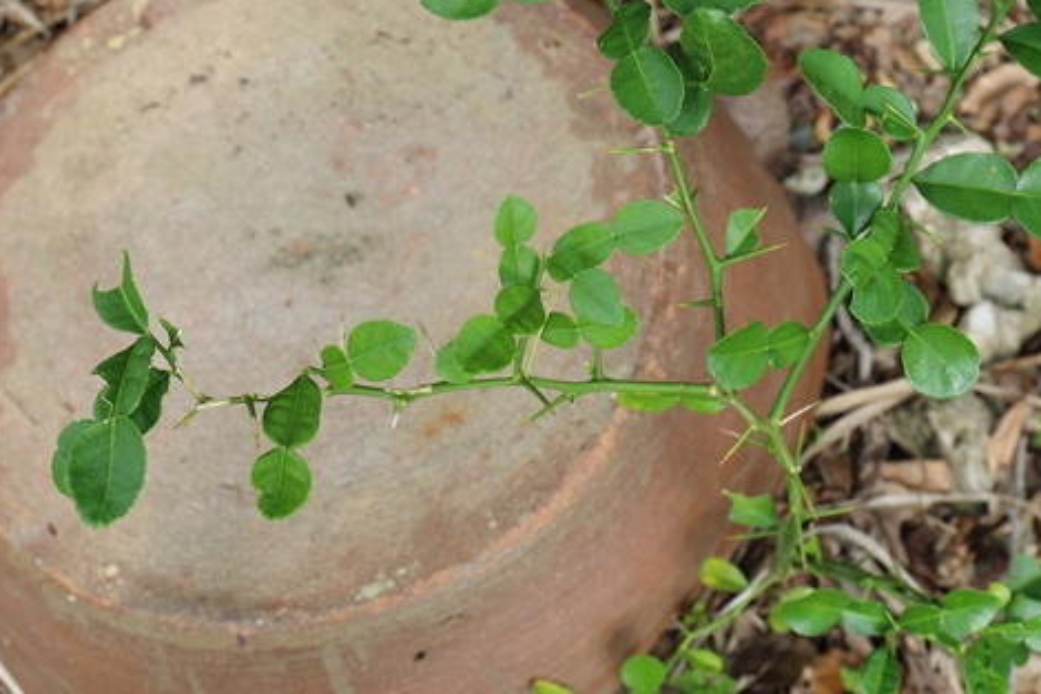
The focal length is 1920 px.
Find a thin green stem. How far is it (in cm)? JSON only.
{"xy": [698, 233], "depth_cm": 66.4}
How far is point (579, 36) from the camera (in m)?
0.78
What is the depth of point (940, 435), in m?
0.93
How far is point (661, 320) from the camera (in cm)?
73.7
